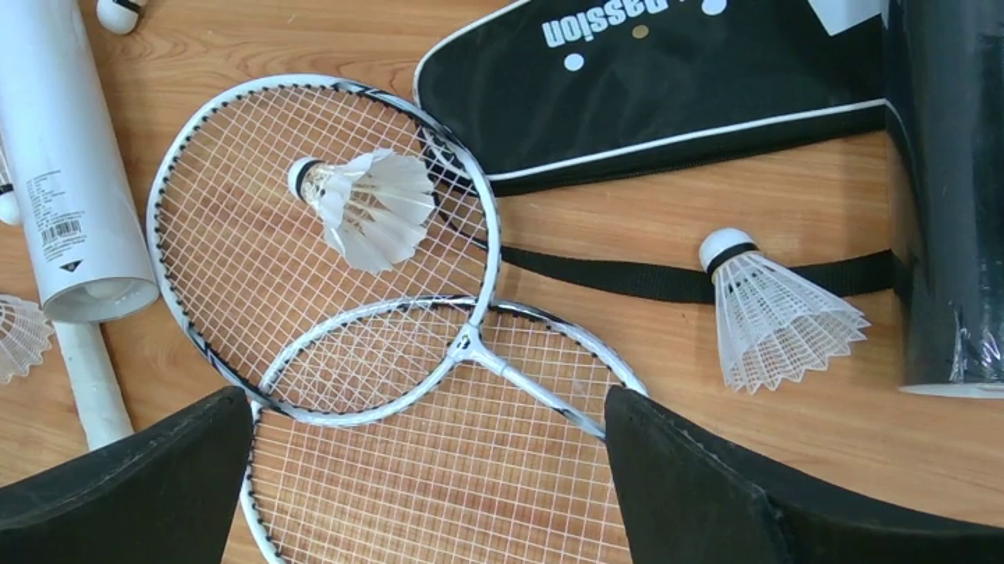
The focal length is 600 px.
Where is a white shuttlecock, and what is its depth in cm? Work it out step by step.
Pixel: (788, 326)
Endpoints: (724, 378), (795, 274)
Span in the image = √((795 − 724)² + (378 − 274)²) = 126 px
Real span ≈ 5.5 cm
Depth = focal length × real span ÷ span in the image = 600 × 5.5 ÷ 126 = 26.2 cm
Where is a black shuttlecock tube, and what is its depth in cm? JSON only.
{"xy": [953, 41], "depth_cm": 25.4}
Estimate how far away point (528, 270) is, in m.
0.340
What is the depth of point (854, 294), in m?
0.296
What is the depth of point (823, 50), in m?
0.308
